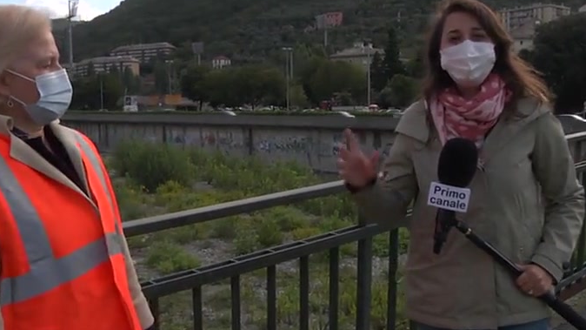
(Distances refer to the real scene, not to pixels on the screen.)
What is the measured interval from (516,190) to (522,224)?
0.11 metres

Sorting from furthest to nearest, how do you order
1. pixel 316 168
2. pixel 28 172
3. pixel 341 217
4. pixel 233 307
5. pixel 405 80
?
pixel 405 80 → pixel 316 168 → pixel 341 217 → pixel 233 307 → pixel 28 172

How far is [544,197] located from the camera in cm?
244

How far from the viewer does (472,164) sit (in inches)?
85.5

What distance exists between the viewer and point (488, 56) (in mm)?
2321

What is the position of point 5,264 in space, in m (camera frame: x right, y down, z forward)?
(-0.59, 0.20, 1.59)

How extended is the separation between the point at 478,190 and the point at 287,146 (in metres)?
47.6

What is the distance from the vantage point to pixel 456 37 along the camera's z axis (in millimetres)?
2370

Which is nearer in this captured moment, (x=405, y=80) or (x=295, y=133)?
(x=295, y=133)

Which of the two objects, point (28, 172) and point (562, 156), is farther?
point (562, 156)

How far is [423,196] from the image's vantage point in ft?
7.87

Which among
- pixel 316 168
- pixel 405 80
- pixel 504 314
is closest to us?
pixel 504 314

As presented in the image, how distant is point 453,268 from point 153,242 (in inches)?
516

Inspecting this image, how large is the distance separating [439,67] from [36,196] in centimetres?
137

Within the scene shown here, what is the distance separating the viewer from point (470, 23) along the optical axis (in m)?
2.38

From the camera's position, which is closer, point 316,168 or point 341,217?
point 341,217

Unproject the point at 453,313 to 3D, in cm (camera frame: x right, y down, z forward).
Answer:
(49, 45, 234)

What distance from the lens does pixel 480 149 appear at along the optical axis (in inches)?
91.3

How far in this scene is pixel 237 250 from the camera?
13922 millimetres

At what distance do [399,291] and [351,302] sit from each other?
1.56 m

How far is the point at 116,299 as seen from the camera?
1.82 meters

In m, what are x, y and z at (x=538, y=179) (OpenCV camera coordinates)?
(0.77, 0.05, 2.40)

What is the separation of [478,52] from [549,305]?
791 millimetres
